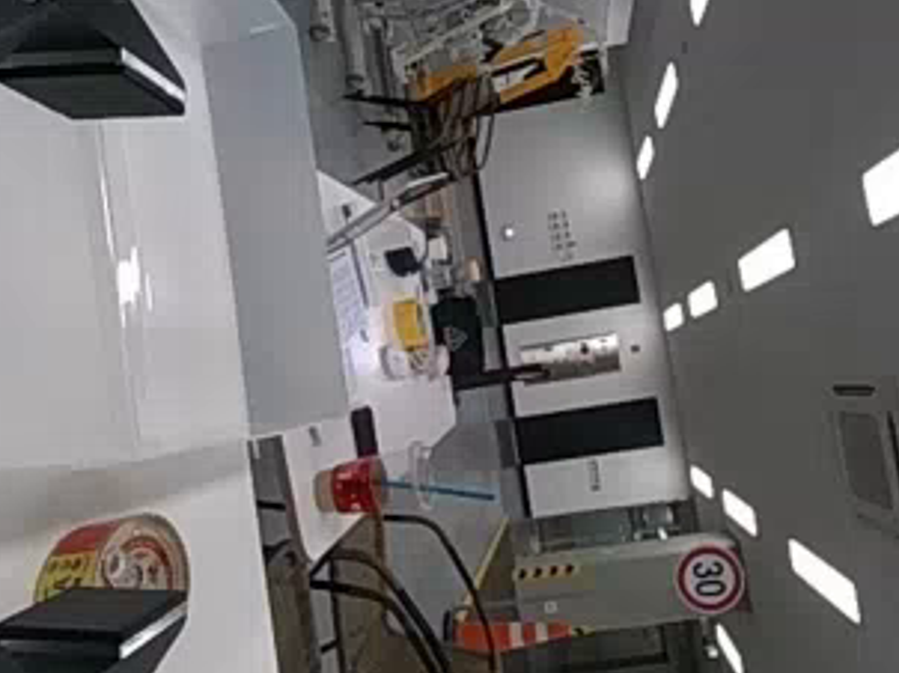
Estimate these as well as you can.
1. Find the depth of the round speed-limit sign seen at (709, 570).
1) 2.3 m
2) 1.2 m
3) 4.3 m
4) 8.1 m
3) 4.3 m
2. will need to grip the round speed-limit sign seen at (709, 570), how wide is it
1) 0.2 m
2) 0.1 m
3) 0.4 m
3) 0.4 m
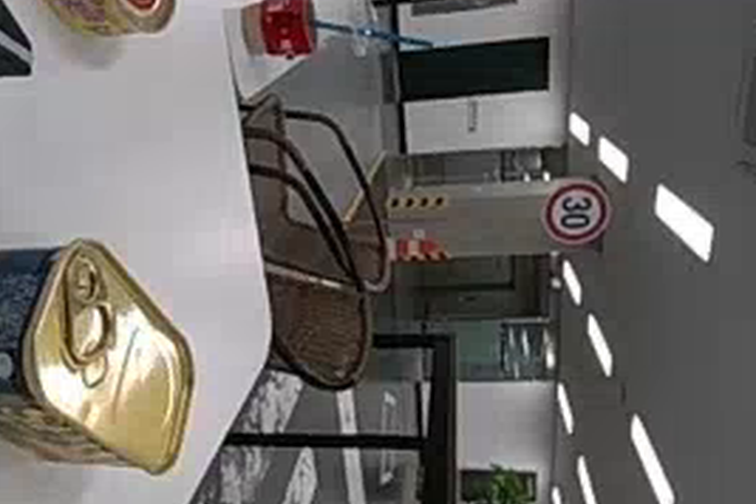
3. Find the depth of the round speed-limit sign seen at (576, 208).
1) 4.3 m
2) 2.0 m
1) 4.3 m
